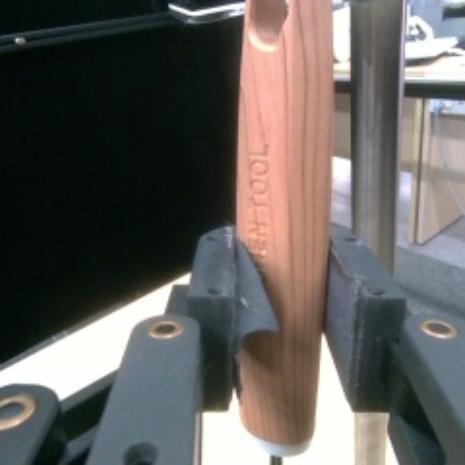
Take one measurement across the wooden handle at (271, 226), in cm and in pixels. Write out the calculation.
Physical size ≈ 2.0 cm
Opposite edges: (236, 226), (327, 228)
Size in pixels = √((327 − 236)² + (228 − 226)²) = 91 px
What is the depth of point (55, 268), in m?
1.03
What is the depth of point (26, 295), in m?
1.01
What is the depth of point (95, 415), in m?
0.07
